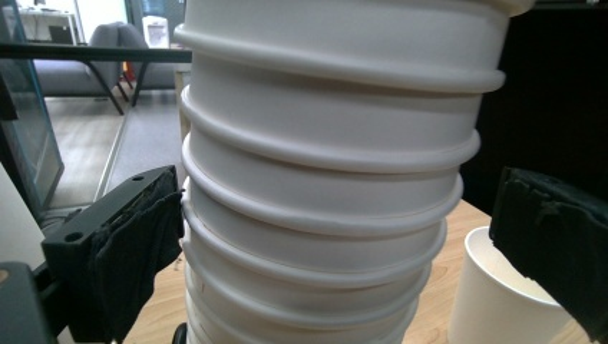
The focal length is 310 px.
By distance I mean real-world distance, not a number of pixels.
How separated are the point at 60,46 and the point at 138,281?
3.536 feet

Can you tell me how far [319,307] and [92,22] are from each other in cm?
502.8

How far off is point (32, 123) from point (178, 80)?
0.689 meters

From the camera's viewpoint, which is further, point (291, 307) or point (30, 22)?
point (30, 22)

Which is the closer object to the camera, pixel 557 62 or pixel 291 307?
pixel 291 307

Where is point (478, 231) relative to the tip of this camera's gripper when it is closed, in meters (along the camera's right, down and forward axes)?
(0.147, 0.046, 0.164)

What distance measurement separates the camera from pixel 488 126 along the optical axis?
1.272 meters

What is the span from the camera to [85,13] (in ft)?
12.546

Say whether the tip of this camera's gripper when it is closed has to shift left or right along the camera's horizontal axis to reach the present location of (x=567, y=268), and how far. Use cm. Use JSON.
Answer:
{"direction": "right", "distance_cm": 5.2}

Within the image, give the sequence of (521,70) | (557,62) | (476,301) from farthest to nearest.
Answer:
(521,70) → (557,62) → (476,301)

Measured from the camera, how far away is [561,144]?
102.6 cm

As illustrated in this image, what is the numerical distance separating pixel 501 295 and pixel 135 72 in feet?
12.433

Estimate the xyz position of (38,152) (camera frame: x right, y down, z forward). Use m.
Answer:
(-1.224, -0.090, 1.423)

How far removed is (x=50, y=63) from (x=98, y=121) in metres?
0.578

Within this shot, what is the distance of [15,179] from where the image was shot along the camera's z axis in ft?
3.724

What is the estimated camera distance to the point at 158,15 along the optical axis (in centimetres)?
401.6

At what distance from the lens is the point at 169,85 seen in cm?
330.4

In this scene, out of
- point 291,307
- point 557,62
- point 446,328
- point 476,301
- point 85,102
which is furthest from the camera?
point 85,102

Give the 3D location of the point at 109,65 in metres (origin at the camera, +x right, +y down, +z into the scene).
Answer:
(-1.823, -1.008, 2.908)

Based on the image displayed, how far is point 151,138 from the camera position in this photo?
2.459 metres

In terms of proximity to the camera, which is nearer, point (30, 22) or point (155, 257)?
point (155, 257)

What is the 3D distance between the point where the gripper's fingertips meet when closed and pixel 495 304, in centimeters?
20.1

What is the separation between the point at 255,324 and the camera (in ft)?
0.228

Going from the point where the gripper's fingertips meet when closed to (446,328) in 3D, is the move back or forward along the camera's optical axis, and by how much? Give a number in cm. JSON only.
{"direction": "forward", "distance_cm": 19.7}

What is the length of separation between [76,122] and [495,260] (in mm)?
3180

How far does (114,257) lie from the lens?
6.3 centimetres

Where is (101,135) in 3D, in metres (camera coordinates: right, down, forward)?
(-1.575, -0.287, 2.408)
